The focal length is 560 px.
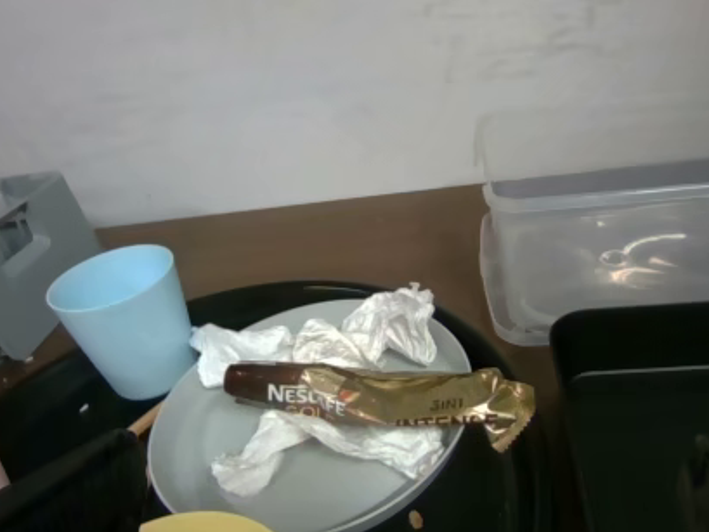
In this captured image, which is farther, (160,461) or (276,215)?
(276,215)

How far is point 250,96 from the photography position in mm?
589

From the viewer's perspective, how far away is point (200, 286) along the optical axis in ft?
1.721

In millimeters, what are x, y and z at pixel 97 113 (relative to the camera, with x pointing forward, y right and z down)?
(622, -271, -163)

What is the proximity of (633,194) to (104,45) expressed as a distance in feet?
1.727

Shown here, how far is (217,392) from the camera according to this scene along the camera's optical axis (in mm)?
374

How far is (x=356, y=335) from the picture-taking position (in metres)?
0.347

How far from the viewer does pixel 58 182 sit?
543 mm

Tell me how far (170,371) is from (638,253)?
31.0 centimetres

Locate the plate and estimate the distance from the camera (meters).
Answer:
[363,475], 0.300 meters

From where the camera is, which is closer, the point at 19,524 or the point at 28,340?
the point at 19,524

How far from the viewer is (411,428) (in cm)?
30.2

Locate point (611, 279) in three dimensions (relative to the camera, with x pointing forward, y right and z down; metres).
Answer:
(0.342, 0.163, 0.009)

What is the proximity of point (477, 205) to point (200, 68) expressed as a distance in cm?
31.4

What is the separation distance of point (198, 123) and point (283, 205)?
0.407 feet

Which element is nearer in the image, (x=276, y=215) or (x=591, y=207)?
(x=591, y=207)

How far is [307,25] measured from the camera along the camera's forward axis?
1.784 feet

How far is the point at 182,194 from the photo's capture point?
661 mm
